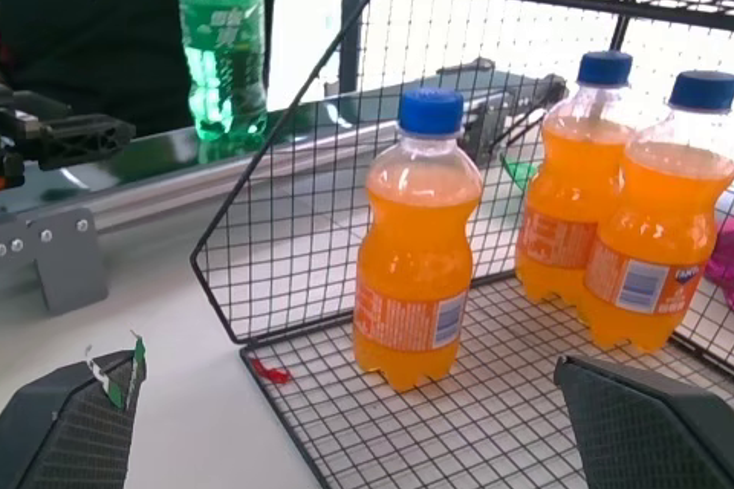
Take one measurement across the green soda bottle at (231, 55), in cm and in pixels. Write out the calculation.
Physical span ≈ 6.2 cm
Edges: (186, 57), (264, 55)
Apparent span = √((264 - 186)² + (57 - 55)²) = 78 px
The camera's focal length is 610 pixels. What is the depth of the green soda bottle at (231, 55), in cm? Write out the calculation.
Depth = focal length × physical span / apparent span = 610 × 6.2 / 78 = 48.5 cm
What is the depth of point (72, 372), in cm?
8.1
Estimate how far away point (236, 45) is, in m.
0.458
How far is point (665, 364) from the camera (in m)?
0.353
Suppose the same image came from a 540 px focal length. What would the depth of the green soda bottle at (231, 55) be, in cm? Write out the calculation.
Depth = focal length × physical span / apparent span = 540 × 6.2 / 78 = 42.9 cm
